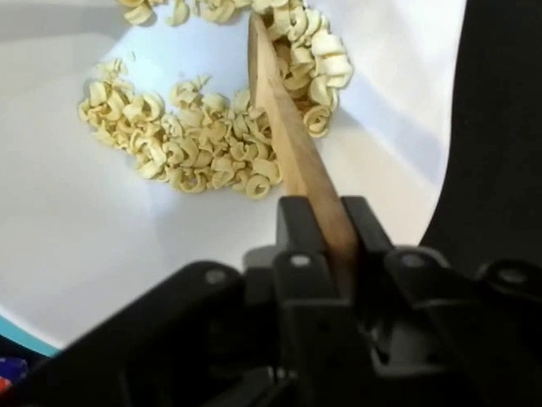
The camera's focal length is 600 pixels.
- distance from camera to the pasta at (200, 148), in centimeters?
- 43.5 cm
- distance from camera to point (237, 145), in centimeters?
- 43.1 cm
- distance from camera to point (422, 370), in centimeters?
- 10.2 cm
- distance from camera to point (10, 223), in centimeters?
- 38.1 cm
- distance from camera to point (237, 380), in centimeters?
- 12.6 cm
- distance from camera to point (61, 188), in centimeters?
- 41.7 cm
